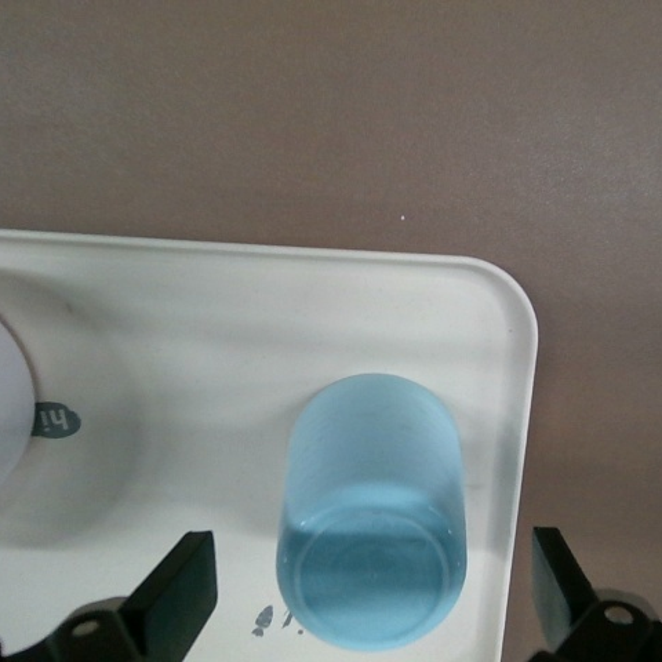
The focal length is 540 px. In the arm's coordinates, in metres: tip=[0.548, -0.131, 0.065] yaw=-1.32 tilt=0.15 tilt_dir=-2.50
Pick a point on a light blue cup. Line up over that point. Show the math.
Light blue cup: at (373, 537)
Where the gripper would land: (376, 539)
Gap right in the image: about -0.001 m
Gap up in the image: about 0.014 m
Image right, in the arm's axes = (cos(yaw), sin(yaw)) = (cos(-1.32), sin(-1.32)) = (0.248, -0.969)
Image up, in the arm's axes = (-sin(yaw), cos(yaw)) = (0.969, 0.248)
Move = gap right * image right + gap up * image up = -0.001 * (0.248, -0.969) + 0.014 * (0.969, 0.248) = (0.013, 0.004) m
Goal = tip + move = (0.548, -0.131) + (0.013, 0.004) = (0.561, -0.127) m
Length of the move = sqrt(0.013^2 + 0.004^2) = 0.014 m
Lined up to begin with (within 0.02 m)? 0.014 < 0.02, so yes
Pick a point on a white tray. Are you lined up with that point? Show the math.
White tray: at (186, 350)
Where the gripper would land: (376, 539)
Gap right in the image: about -0.076 m
Gap up in the image: about 0.045 m
Image right, in the arm's axes = (cos(yaw), sin(yaw)) = (cos(-1.32), sin(-1.32)) = (0.248, -0.969)
Image up, in the arm's axes = (-sin(yaw), cos(yaw)) = (0.969, 0.248)
Move = gap right * image right + gap up * image up = -0.076 * (0.248, -0.969) + 0.045 * (0.969, 0.248) = (0.025, 0.085) m
Goal = tip + move = (0.548, -0.131) + (0.025, 0.085) = (0.573, -0.046) m
Length of the move = sqrt(0.025^2 + 0.085^2) = 0.089 m
Lined up (within 0.02 m)? 0.089 >= 0.02, so no
